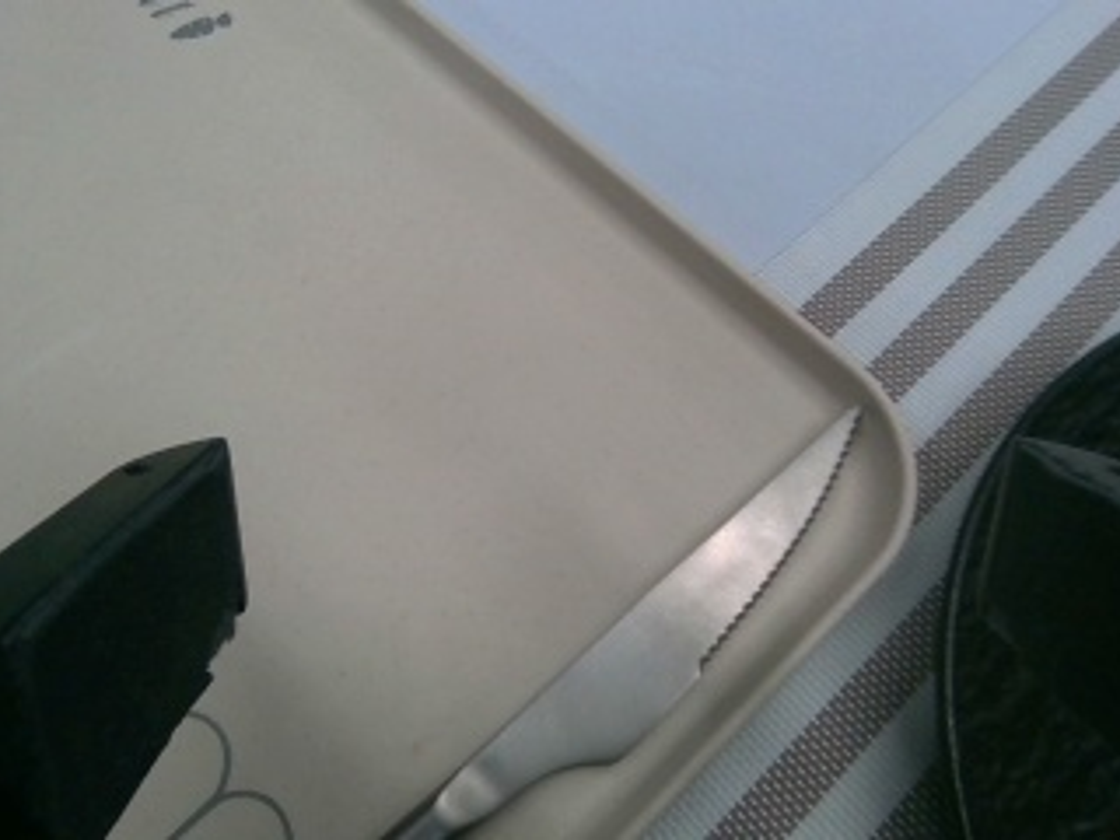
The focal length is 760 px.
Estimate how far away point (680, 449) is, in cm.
18.4
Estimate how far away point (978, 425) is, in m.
0.19
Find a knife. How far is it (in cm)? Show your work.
Pixel: (607, 698)
Edge pixels: (621, 621), (685, 690)
Span in pixels = sqrt((685 - 621)^2 + (690 - 621)^2) = 94 px
Real span: about 2.0 cm
Depth = focal length * real span / span in pixels = 760 * 2.0 / 94 = 16.2 cm
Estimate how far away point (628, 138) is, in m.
0.22
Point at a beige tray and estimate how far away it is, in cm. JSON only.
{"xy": [253, 236], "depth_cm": 21.1}
